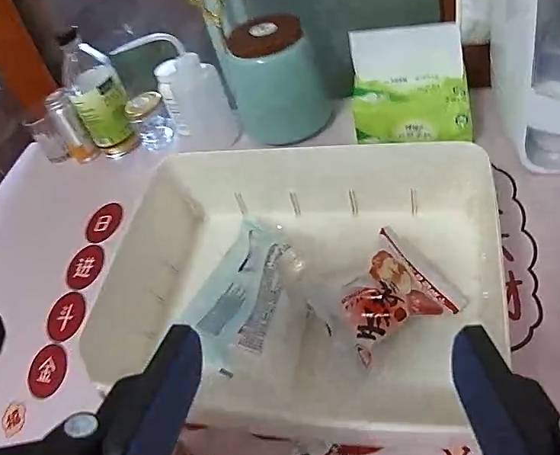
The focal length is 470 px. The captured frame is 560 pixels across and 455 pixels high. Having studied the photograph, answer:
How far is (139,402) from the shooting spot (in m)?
0.087

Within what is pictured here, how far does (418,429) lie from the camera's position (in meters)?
0.238

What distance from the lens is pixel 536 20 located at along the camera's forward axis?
30.4cm

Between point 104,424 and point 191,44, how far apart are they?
608mm

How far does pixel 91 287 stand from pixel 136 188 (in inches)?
5.98

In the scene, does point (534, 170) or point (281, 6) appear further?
point (281, 6)

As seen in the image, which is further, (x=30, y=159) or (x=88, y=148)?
(x=30, y=159)

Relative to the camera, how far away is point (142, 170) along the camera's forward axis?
0.607 m

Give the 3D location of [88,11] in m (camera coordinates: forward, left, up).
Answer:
(0.576, 0.281, 0.302)

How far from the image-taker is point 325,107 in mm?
550

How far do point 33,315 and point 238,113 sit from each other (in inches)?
14.09

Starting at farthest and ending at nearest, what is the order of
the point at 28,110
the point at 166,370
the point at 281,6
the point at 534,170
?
the point at 28,110 > the point at 281,6 > the point at 534,170 > the point at 166,370

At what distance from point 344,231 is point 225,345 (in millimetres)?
163

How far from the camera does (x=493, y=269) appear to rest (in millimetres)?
311

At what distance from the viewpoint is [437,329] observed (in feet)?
1.182

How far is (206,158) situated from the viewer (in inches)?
17.80

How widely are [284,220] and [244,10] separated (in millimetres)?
291

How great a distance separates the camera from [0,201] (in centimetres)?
66.4

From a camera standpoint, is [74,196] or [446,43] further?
[74,196]

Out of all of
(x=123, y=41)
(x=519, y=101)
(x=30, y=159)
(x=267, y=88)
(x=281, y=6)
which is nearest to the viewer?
(x=519, y=101)

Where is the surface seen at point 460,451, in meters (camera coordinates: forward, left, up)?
(0.296, -0.129, -0.167)

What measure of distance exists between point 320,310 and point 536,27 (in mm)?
287

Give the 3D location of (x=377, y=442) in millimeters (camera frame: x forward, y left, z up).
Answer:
(296, -65, -151)
